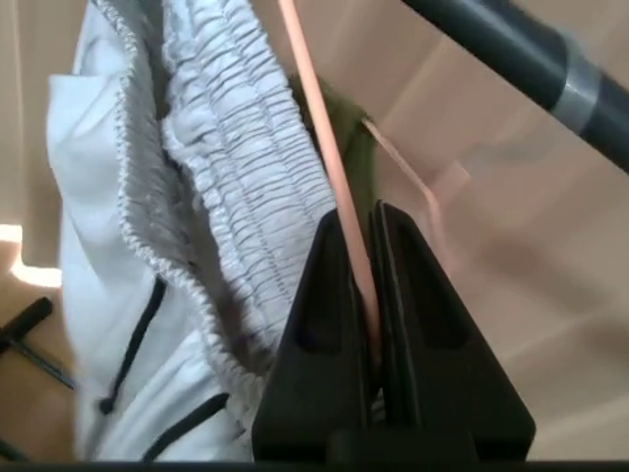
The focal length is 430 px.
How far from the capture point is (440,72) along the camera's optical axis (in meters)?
0.429

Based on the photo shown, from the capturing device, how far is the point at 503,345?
2.144ft

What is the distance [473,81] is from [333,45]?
0.154 m

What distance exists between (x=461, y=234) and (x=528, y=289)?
0.387 feet

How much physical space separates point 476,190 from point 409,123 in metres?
0.114

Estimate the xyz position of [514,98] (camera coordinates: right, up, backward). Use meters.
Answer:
(0.201, 0.138, -0.419)

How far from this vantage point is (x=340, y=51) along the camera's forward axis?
46.3 cm

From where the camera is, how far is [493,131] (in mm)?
444

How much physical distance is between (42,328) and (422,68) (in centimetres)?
99.7

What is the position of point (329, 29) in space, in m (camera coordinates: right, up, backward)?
(0.016, 0.219, -0.451)

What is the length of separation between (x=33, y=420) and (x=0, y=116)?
611 mm

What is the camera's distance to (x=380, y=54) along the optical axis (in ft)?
1.460

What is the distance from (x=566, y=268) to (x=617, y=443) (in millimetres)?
465

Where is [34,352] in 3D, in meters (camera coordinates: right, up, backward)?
(-0.620, -0.257, -0.962)

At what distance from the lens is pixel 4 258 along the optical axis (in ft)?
3.390

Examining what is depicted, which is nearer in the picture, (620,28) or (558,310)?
(620,28)

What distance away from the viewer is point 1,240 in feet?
3.456

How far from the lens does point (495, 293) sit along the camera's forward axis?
0.591 m

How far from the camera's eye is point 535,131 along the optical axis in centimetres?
42.4
